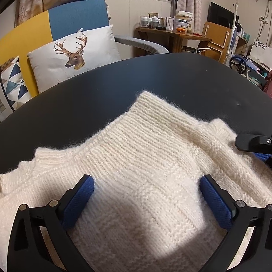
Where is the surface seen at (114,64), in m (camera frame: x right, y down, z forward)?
(-0.061, -0.188, 0.302)

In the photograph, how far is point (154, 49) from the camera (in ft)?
1.531

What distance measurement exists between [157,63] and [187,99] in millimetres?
171

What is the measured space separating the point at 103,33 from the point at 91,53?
15.6cm

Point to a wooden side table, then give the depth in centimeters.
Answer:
(169, 35), 70.8 centimeters

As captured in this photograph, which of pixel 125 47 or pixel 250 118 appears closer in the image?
pixel 250 118

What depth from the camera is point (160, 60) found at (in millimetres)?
314

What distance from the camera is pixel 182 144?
11.5 cm

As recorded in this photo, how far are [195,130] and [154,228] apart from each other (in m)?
0.093

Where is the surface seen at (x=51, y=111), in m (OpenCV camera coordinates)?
(-0.156, -0.046, 0.196)

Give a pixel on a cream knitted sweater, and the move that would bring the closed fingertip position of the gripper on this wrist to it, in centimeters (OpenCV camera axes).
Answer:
(148,146), offset (0.2, -2.9, -1.1)

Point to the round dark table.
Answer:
[169, 79]

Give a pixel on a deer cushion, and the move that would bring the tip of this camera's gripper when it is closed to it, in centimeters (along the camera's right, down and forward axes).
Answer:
(73, 54), offset (-33.5, -44.9, 37.0)

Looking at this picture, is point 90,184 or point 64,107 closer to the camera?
point 90,184

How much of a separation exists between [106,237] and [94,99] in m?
0.196

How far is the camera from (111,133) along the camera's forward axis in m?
0.131

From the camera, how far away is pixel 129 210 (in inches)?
3.21

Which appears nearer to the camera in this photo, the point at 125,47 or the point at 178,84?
the point at 178,84

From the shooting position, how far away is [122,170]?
0.107 metres

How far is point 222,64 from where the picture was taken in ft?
1.148

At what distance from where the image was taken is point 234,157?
0.093 m
